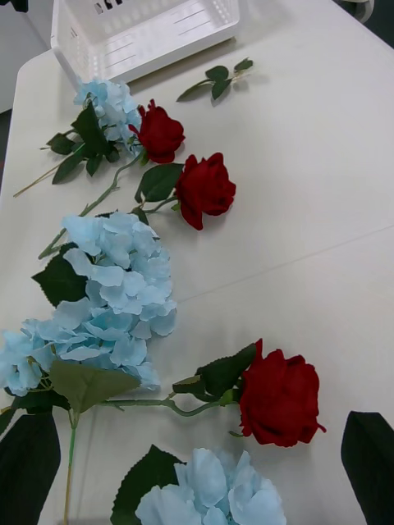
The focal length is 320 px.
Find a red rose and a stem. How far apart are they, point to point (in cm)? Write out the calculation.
Red rose: pixel (278, 399), depth ≈ 24.9 cm
Stem: pixel (114, 186), depth ≈ 53.0 cm
Gap in the image plane ≈ 30.4 cm
Depth gap = 53.0 - 24.9 = 28.1 cm
Straight-line distance = √(gap in the image plane² + depth gap²) = √(30.4² + 28.1²) = 41.4 cm
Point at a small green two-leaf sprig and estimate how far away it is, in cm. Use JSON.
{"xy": [219, 79], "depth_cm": 58.0}
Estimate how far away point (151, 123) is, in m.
0.492
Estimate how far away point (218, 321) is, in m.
0.365
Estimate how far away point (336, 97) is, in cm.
48.2
